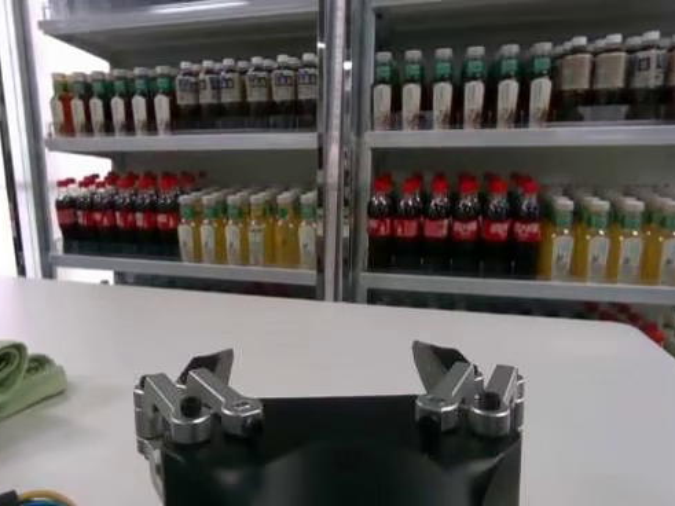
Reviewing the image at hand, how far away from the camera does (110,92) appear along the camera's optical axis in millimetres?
1323

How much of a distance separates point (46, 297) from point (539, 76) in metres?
1.134

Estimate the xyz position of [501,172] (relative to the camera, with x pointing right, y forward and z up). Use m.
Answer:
(0.494, 1.408, 0.243)

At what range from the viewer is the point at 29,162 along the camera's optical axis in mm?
2095

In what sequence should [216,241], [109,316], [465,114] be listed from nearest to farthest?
[109,316], [465,114], [216,241]

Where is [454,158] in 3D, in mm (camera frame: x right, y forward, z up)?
(354, 1412, 286)

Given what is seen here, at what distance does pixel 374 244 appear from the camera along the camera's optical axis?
1.182 meters

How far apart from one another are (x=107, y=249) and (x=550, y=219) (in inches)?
49.14

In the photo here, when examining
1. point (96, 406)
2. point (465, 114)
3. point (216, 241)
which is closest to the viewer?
point (96, 406)

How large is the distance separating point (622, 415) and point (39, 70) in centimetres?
250.2

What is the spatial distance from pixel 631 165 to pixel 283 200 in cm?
100.3

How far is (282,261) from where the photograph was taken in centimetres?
125.3

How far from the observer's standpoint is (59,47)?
199.2 centimetres

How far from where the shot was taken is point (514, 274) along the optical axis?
3.771 ft

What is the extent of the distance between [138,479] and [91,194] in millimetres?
1226

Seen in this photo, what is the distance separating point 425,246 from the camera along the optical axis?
1.176 metres

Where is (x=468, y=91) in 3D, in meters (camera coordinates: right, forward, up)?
(0.312, 1.113, 0.387)

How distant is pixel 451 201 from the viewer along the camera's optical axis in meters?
1.176

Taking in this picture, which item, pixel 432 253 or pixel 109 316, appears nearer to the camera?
pixel 109 316

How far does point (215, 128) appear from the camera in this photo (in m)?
1.279

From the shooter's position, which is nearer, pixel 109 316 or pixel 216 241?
pixel 109 316

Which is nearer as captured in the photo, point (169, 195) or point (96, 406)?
point (96, 406)

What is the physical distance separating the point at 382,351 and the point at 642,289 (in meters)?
0.797
